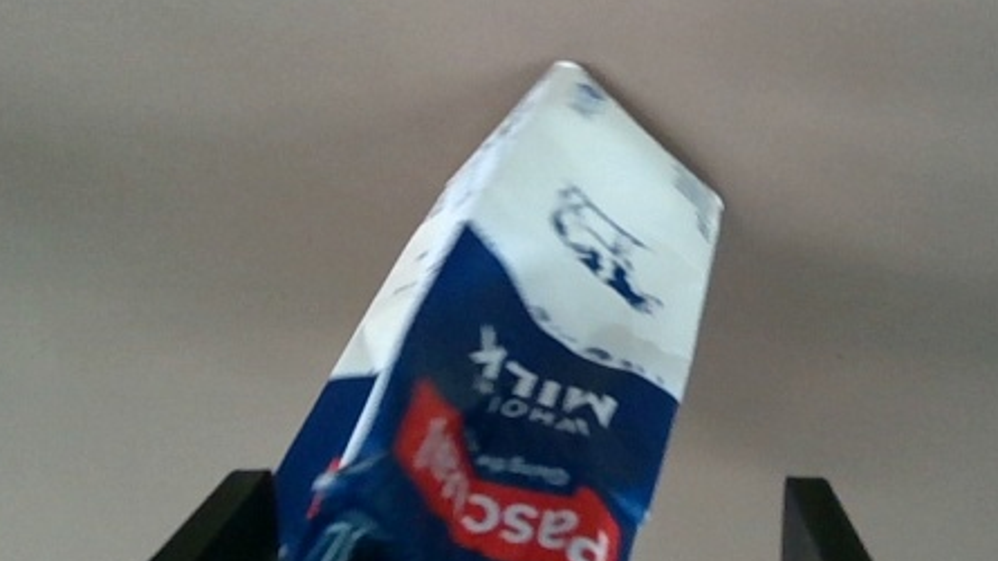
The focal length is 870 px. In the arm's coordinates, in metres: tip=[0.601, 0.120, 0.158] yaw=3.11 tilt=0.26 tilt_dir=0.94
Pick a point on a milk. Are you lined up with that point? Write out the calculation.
Milk: pixel (523, 405)
Going straight down, the gripper lands at: (538, 498)
Gap right in the image ≈ -0.004 m
Gap up in the image ≈ 0.019 m
Image right, in the arm's axes = (cos(yaw), sin(yaw)) = (cos(3.11), sin(3.11)) = (-1.000, 0.032)
Image up, in the arm's axes = (-sin(yaw), cos(yaw)) = (-0.032, -1.000)
Move = gap right × image right + gap up × image up = -0.004 × (-1.000, 0.032) + 0.019 × (-0.032, -1.000) = (0.003, -0.019) m
New position = tip + move = (0.601, 0.120) + (0.003, -0.019) = (0.604, 0.101) m
Length of the move = √(0.003² + (-0.019)²) = 0.019 m
Lined up (within 0.02 m)? 0.019 < 0.02, so yes
